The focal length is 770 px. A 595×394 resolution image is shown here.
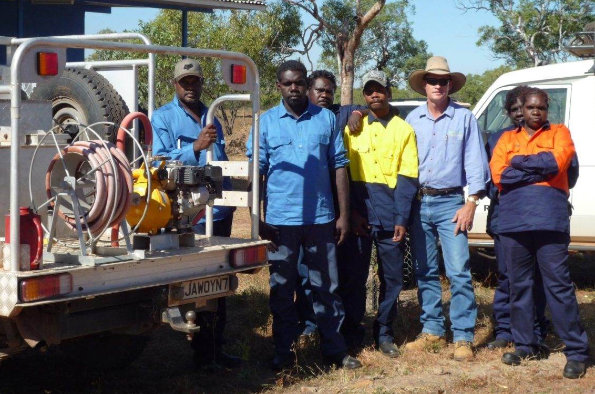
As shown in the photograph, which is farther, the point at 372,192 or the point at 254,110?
the point at 372,192

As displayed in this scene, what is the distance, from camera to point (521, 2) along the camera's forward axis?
3146cm

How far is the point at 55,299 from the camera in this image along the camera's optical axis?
3.61 m

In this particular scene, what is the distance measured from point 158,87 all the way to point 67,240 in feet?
61.2

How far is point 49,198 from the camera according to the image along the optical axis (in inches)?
158

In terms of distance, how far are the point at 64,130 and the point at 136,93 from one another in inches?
35.6

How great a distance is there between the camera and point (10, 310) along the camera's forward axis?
3528 millimetres

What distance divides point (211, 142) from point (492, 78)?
113 feet

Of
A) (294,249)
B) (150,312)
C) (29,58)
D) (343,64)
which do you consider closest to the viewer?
(29,58)

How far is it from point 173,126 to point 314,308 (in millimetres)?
1569

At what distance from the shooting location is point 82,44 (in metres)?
3.70

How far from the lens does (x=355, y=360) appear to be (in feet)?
17.2

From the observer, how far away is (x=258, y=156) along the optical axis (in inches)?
183

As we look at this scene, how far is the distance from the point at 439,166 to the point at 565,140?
2.79 feet

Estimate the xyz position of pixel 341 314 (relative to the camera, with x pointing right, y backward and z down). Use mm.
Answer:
(301, -5212, 795)

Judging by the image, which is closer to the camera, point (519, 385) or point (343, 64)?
point (519, 385)

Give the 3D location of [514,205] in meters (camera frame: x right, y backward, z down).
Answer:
(1.45, -5.17, 0.06)

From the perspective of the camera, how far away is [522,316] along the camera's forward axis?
5281 mm

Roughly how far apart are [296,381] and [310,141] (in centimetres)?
157

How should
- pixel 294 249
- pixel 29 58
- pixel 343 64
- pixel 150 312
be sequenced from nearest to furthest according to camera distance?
1. pixel 29 58
2. pixel 150 312
3. pixel 294 249
4. pixel 343 64

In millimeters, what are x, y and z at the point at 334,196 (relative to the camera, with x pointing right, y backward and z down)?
(250, -5279, -5)

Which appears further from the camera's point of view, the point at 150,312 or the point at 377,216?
the point at 377,216

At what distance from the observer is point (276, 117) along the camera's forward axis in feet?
16.8
